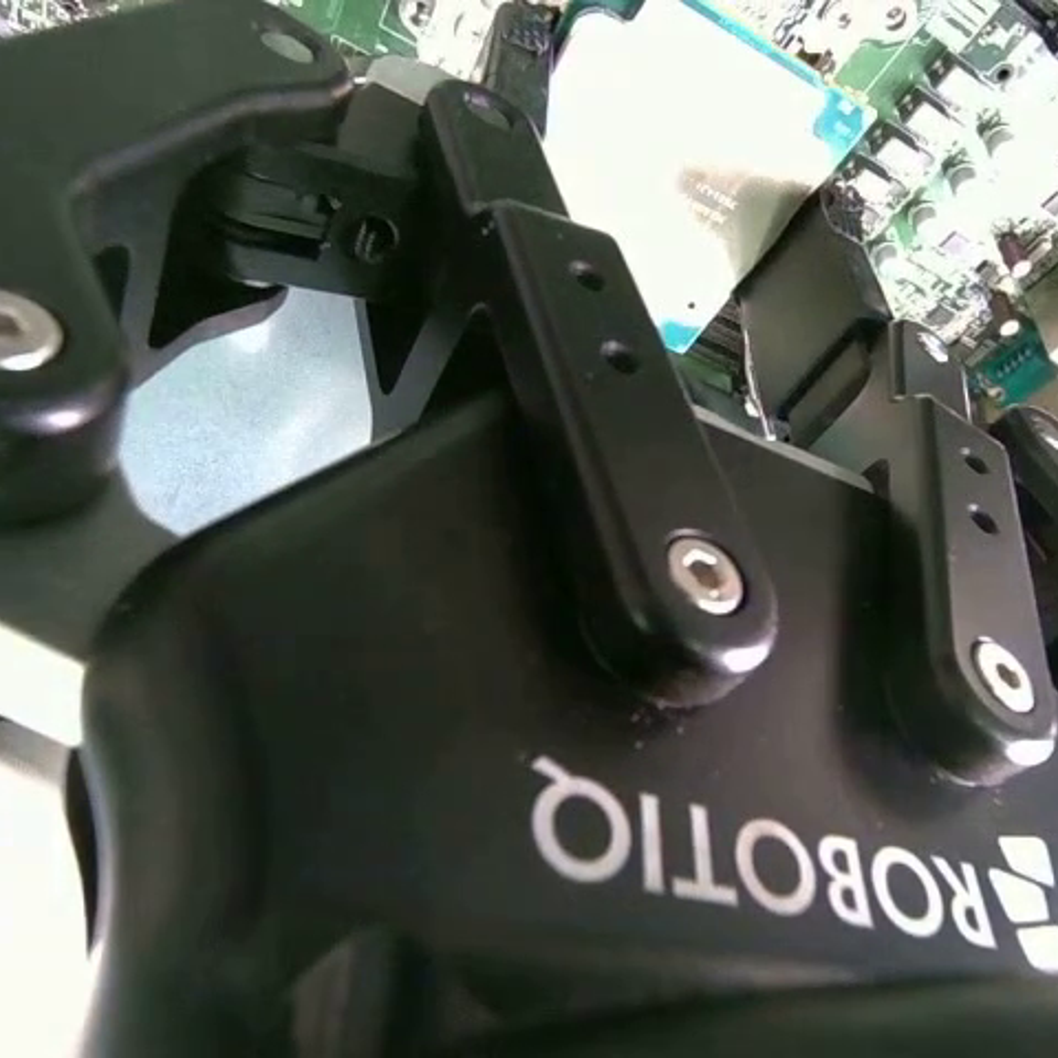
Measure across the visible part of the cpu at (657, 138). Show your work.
Real span ≈ 5.0 cm
Edges: (561, 60), (777, 237)
Span in the image = √((777 − 561)² + (237 − 60)²) = 279 px
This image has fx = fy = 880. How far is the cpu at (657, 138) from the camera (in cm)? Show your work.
Depth = focal length × real span ÷ span in the image = 880 × 5.0 ÷ 279 = 15.8 cm
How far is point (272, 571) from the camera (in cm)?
6.4
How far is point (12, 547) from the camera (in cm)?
6.7
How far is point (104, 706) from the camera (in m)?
0.06
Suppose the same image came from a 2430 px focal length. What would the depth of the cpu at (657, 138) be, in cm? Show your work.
Depth = focal length × real span ÷ span in the image = 2430 × 5.0 ÷ 279 = 43.5 cm
